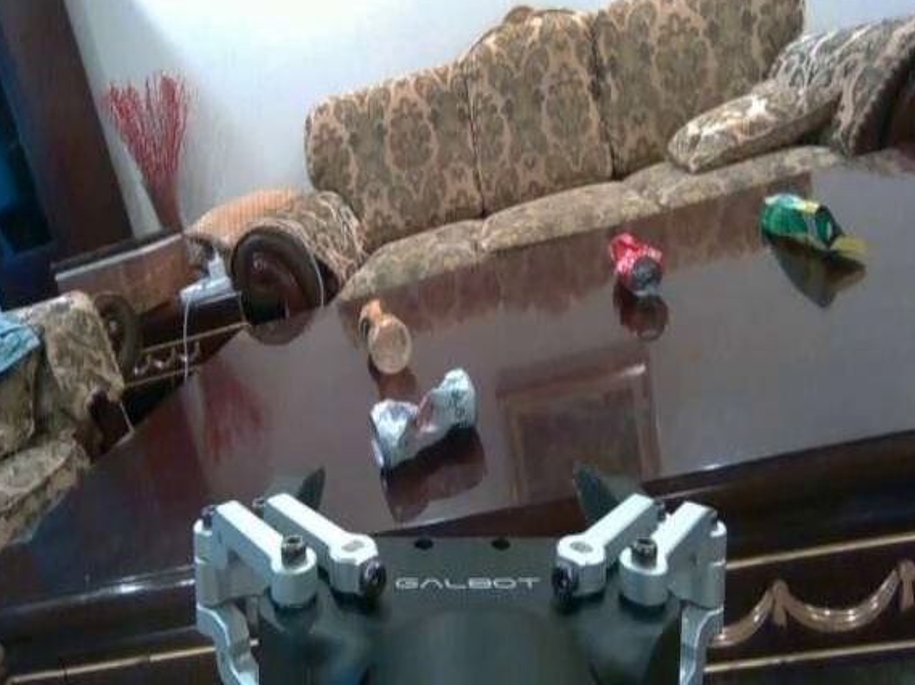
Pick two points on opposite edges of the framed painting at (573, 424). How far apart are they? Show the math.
Real size ≈ 15.7 cm
Edge pixels: (508, 438), (651, 408)
Apparent size = √((651 - 508)² + (438 - 408)²) = 146 px
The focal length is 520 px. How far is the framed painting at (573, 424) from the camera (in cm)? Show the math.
Distance from the camera = focal length × real size / apparent size = 520 × 15.7 / 146 = 55.9 cm
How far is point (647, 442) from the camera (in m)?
0.519
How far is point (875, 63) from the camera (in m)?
1.454
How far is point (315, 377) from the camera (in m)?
0.933
